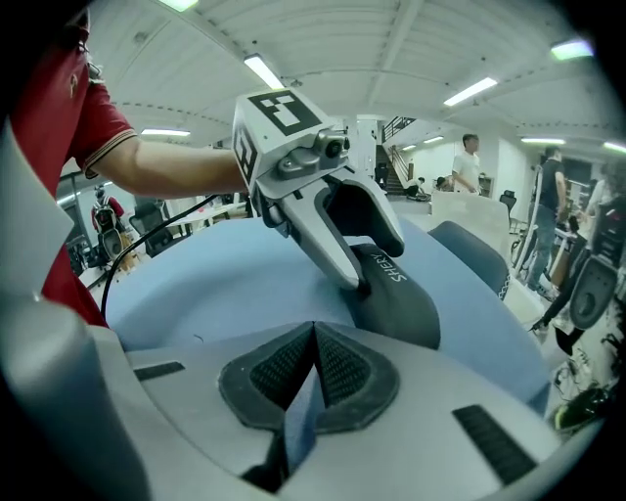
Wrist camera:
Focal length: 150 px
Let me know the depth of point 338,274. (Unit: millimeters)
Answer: about 108 mm
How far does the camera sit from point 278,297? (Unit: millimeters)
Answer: about 188 mm
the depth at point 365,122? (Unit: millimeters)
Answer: about 3337 mm
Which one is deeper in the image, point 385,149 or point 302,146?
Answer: point 385,149
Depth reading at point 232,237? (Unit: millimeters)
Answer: about 425 mm
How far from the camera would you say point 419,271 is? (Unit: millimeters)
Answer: about 212 mm
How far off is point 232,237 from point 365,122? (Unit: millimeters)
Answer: about 4919 mm
